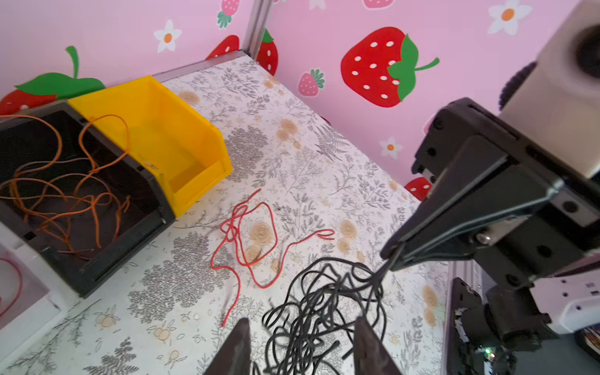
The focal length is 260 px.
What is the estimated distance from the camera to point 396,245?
4.97 inches

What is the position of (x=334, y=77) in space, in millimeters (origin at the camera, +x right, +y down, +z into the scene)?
(93, -277, 686)

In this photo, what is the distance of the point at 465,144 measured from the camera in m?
0.140

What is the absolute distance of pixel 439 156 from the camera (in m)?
0.175

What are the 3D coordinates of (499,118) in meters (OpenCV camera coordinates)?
(0.118, -0.038, 0.149)

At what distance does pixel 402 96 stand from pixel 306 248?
433 millimetres

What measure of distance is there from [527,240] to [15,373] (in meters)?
0.424

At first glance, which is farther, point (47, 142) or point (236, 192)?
point (236, 192)

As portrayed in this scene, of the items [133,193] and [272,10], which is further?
[272,10]

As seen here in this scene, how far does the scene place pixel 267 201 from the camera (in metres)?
0.467

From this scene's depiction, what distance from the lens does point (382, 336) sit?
0.410m

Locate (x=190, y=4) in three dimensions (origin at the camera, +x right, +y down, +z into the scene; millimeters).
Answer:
(-217, -339, 505)

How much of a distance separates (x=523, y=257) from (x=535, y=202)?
48 millimetres

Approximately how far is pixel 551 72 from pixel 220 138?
0.375 meters

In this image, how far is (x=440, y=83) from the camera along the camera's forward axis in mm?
573

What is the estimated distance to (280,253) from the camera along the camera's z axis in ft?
1.388

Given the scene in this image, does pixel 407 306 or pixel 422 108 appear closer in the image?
pixel 407 306

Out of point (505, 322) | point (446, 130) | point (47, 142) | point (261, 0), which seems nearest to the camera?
point (446, 130)

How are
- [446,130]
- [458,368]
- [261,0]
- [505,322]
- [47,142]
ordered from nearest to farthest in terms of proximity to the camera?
[446,130] < [47,142] < [505,322] < [458,368] < [261,0]

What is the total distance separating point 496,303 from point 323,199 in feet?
1.105

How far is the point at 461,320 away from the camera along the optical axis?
48.4cm

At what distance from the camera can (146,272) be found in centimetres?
32.8

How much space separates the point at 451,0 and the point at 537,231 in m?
0.534
